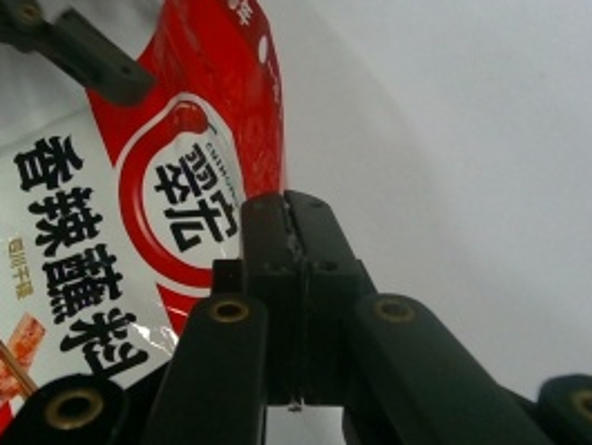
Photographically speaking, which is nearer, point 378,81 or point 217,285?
point 217,285

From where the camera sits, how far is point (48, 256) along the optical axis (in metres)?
0.176

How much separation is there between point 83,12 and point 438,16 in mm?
174

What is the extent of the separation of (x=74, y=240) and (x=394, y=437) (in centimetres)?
15.3

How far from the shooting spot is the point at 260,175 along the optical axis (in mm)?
168

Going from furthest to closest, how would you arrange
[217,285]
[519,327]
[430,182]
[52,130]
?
1. [52,130]
2. [430,182]
3. [519,327]
4. [217,285]

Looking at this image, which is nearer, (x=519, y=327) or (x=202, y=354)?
(x=202, y=354)

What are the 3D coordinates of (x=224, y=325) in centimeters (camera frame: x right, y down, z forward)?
(-1.1, 1.5, 7.1)

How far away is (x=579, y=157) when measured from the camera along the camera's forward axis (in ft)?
0.582

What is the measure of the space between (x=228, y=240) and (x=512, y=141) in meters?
0.108

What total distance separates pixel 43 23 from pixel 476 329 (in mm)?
173

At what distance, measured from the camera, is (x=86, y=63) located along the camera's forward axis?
0.162m

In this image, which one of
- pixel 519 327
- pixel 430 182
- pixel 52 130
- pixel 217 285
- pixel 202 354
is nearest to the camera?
pixel 202 354

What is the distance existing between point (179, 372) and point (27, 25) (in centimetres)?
14.2

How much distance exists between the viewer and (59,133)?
20.0 centimetres

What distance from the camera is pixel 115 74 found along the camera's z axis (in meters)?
0.162

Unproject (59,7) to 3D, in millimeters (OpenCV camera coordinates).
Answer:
(-127, -115, 242)

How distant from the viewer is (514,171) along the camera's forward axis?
178 millimetres

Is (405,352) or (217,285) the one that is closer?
(405,352)

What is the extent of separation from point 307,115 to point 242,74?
1.52 inches

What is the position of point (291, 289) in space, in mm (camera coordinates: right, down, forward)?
(-1, 11, 81)

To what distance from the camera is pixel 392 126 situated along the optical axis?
0.626 feet

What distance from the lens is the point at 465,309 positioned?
16.3cm
